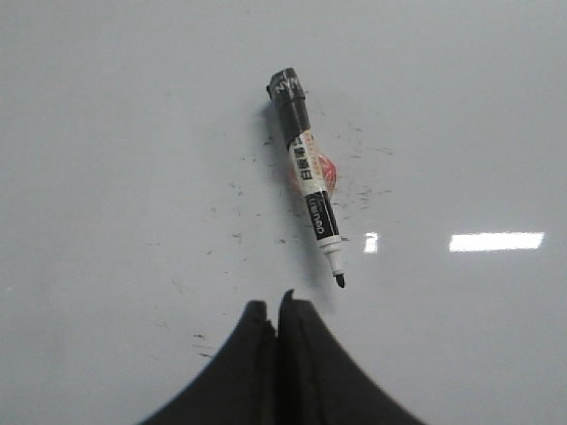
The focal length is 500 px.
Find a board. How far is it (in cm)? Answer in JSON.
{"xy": [76, 153], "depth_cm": 34.6}
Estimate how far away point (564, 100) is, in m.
0.320
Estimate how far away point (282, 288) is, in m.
0.325
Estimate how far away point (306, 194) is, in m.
0.294
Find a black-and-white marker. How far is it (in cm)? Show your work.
Pixel: (310, 176)
Edge pixels: (279, 72), (342, 263)
Span in pixels = √((342 − 279)² + (263 − 72)²) = 201 px
Real span ≈ 12.1 cm
Depth = focal length × real span ÷ span in pixels = 500 × 12.1 ÷ 201 = 30.1 cm
